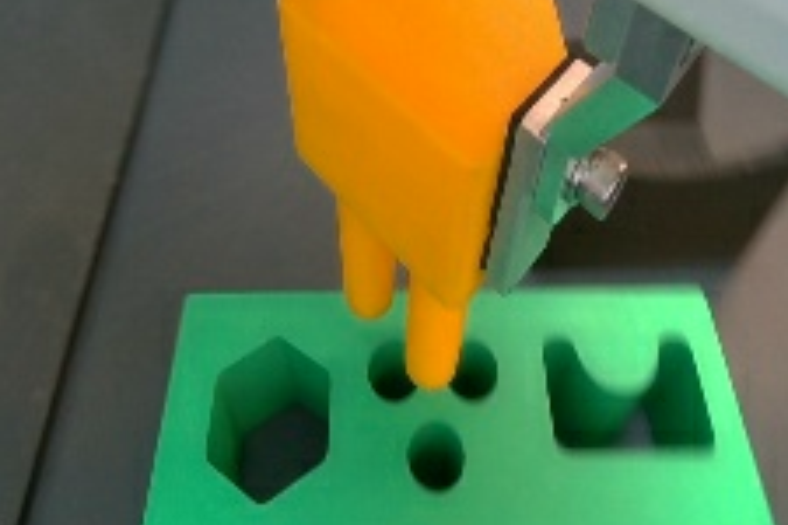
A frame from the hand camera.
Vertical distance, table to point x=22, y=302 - 3 cm
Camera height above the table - 26 cm
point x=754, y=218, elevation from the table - 3 cm
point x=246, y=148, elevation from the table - 0 cm
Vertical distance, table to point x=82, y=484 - 0 cm
